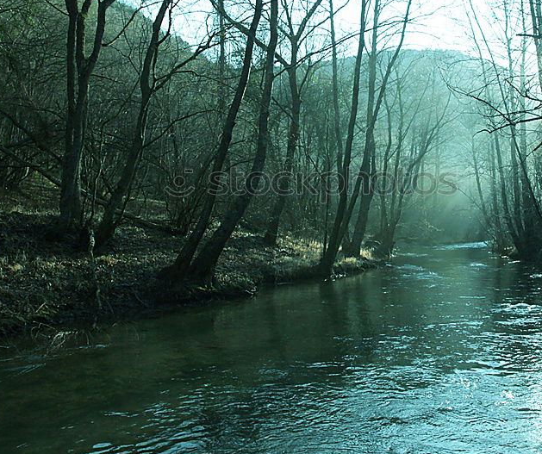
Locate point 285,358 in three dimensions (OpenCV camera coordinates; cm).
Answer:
(20, 168, 754)

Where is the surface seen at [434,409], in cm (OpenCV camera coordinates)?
(155, 171, 545)

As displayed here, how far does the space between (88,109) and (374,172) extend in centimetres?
1043

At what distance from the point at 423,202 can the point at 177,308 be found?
3922cm

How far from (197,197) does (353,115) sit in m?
5.06

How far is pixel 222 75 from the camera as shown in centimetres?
1838

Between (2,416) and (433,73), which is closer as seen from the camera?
(2,416)

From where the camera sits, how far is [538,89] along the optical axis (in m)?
22.3

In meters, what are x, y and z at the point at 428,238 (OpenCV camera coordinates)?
(11.31, 0.79, 40.62)

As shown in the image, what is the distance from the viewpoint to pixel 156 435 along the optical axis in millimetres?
5035

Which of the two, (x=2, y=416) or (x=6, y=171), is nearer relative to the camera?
(x=2, y=416)

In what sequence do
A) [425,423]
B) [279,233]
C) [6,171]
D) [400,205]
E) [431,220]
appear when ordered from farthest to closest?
[431,220], [400,205], [279,233], [6,171], [425,423]

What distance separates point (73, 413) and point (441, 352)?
4.54m

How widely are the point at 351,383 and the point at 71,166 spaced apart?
7.77m

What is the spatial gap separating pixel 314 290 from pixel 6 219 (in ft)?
22.8

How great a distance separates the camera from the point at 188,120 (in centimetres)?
1781

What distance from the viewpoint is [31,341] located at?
8.33 meters

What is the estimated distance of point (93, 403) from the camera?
5901 mm

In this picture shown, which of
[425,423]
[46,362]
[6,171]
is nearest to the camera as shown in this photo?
[425,423]

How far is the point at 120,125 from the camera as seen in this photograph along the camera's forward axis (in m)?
16.5

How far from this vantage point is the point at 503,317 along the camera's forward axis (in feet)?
32.6

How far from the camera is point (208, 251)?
40.2 ft

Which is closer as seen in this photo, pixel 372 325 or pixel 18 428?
pixel 18 428
